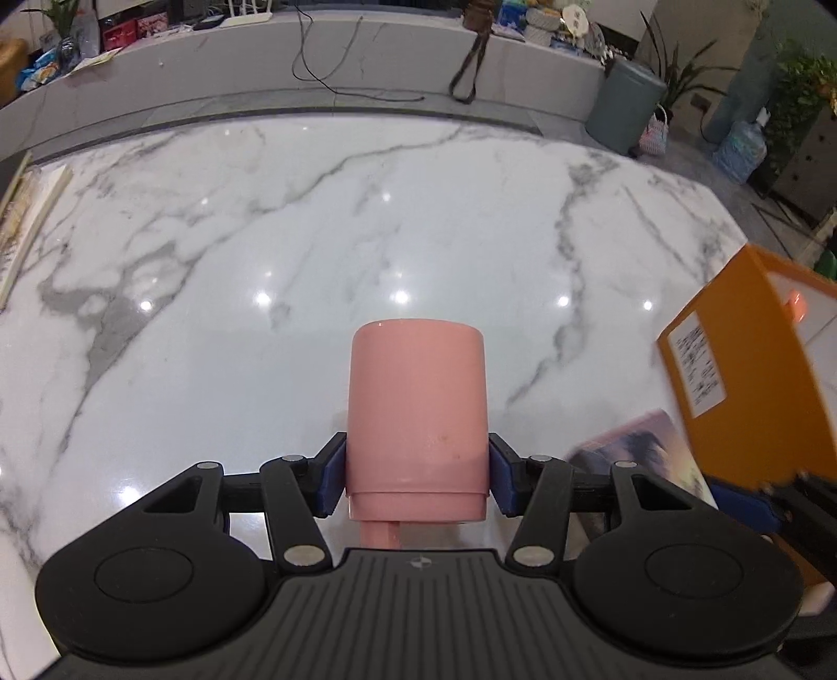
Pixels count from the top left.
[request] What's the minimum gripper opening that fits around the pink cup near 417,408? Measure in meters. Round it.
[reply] 0.05m
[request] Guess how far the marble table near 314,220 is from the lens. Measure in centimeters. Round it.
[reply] 28cm
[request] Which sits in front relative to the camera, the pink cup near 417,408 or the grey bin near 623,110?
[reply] the pink cup
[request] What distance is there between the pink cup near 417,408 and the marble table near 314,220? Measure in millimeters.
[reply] 213mm
